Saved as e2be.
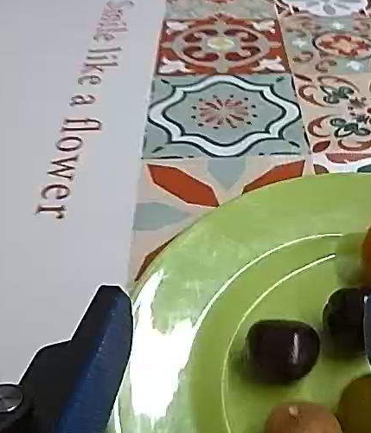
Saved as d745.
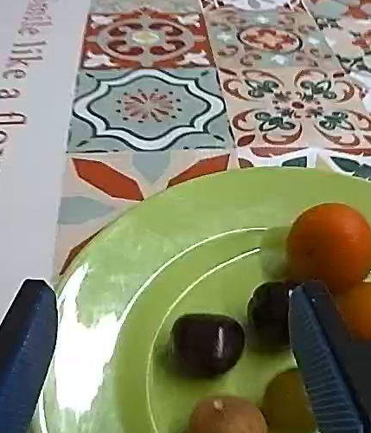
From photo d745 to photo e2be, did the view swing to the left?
yes
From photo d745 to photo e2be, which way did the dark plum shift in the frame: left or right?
right
